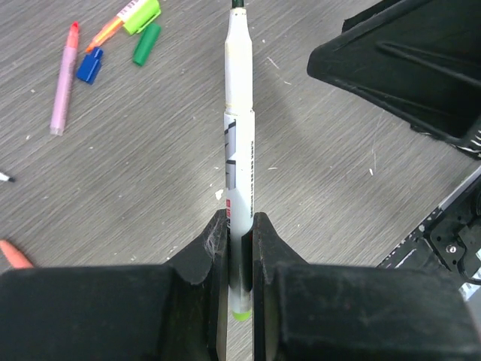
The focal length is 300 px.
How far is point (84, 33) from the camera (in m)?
0.274
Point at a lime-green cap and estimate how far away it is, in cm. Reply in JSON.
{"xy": [149, 10], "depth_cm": 27.8}
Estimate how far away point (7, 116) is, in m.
0.261
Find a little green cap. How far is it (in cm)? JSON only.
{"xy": [147, 39], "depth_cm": 27.8}
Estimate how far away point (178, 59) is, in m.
0.295
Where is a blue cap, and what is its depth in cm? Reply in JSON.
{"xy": [87, 71], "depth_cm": 26.5}
